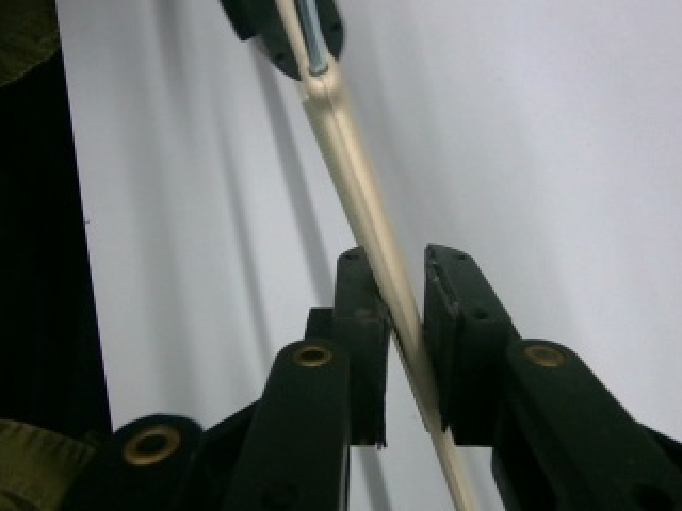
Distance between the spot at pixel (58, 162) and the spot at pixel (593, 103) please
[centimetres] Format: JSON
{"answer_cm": 30.3}
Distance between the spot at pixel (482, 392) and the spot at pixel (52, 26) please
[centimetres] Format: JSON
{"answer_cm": 29.2}
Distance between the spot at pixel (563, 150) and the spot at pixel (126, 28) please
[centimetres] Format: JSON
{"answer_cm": 23.8}
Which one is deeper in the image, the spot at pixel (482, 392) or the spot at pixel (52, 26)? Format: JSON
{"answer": "spot at pixel (52, 26)"}
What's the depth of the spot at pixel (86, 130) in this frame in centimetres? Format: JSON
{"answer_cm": 23.1}
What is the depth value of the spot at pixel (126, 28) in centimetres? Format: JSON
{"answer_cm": 24.0}
